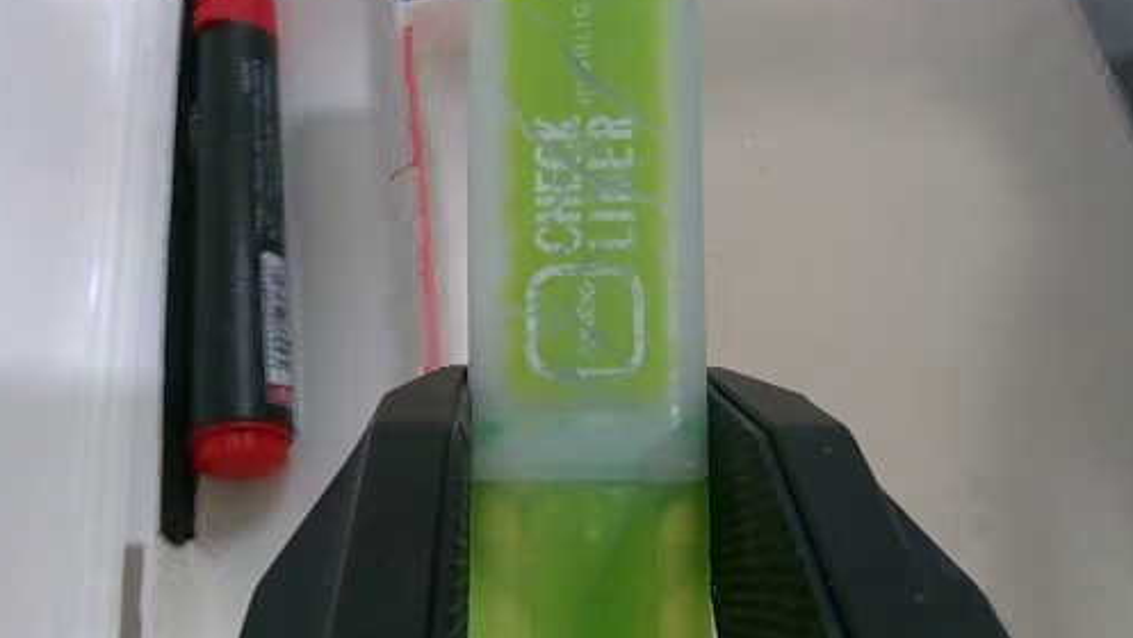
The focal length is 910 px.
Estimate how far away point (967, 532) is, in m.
0.149
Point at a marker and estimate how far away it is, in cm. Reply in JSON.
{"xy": [240, 438], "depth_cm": 14.5}
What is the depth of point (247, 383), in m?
0.147
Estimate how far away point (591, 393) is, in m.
0.090
